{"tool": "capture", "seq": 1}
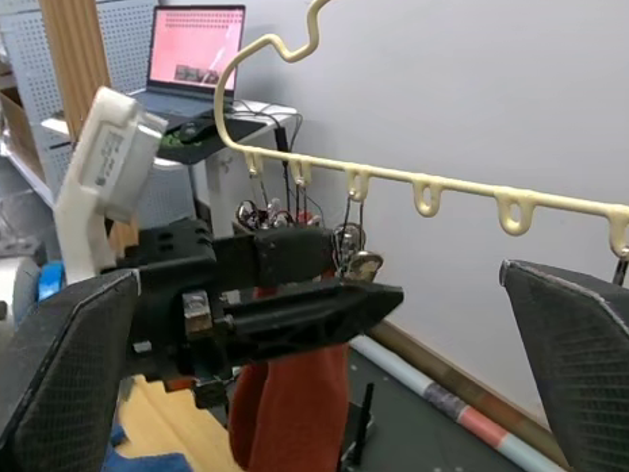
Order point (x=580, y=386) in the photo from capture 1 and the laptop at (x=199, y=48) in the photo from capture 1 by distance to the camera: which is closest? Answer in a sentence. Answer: Of point (x=580, y=386) in the photo from capture 1 and the laptop at (x=199, y=48) in the photo from capture 1, the camera is closer to point (x=580, y=386) in the photo from capture 1.
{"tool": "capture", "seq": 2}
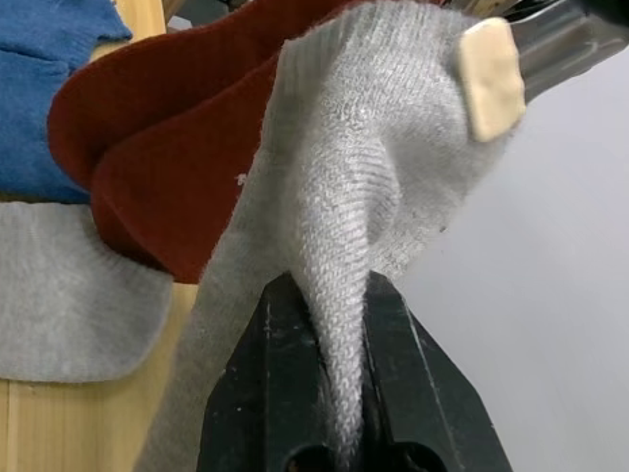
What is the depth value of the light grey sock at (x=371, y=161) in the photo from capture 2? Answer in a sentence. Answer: The range from the camera to the light grey sock at (x=371, y=161) in the photo from capture 2 is 8.7 cm.
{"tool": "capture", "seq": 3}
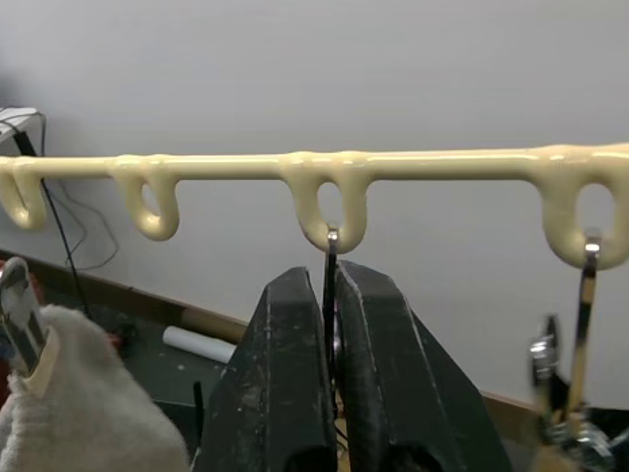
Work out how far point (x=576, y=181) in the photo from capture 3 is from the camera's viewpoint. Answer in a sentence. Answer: The z-distance from the camera to point (x=576, y=181) in the photo from capture 3 is 10.1 cm.
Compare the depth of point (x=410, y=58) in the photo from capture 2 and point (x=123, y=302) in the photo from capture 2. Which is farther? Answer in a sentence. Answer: Of point (x=410, y=58) in the photo from capture 2 and point (x=123, y=302) in the photo from capture 2, the camera is farther from point (x=123, y=302) in the photo from capture 2.
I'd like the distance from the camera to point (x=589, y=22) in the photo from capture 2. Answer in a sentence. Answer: The z-distance from the camera to point (x=589, y=22) in the photo from capture 2 is 11.0 cm.
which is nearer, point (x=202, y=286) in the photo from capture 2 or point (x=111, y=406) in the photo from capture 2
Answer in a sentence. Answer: Between point (x=202, y=286) in the photo from capture 2 and point (x=111, y=406) in the photo from capture 2, the one closer to the camera is point (x=202, y=286) in the photo from capture 2.
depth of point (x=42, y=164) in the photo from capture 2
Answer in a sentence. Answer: The distance from the camera to point (x=42, y=164) in the photo from capture 2 is 28.2 cm.
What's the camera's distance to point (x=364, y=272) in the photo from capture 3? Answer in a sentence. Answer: From the lens, point (x=364, y=272) in the photo from capture 3 is about 9.2 cm away.
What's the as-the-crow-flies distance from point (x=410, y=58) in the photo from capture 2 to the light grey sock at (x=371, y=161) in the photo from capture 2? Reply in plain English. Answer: Straight-line distance, point (x=410, y=58) in the photo from capture 2 to the light grey sock at (x=371, y=161) in the photo from capture 2: 2.0 cm.
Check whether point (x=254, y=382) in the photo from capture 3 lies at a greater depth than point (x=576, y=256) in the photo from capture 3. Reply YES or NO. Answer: NO
